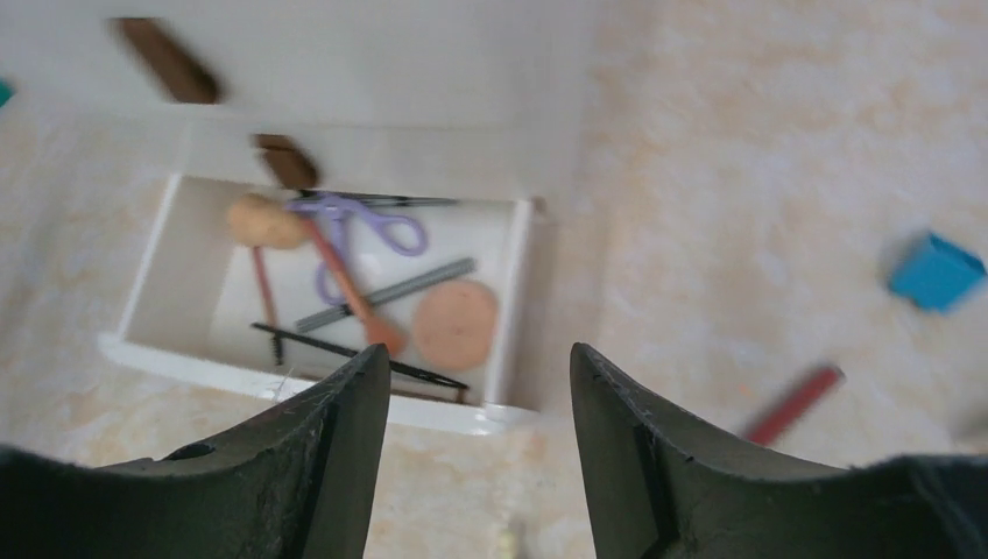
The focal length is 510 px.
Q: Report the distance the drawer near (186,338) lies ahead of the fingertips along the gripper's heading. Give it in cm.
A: 11.9
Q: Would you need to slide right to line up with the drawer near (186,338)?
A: no
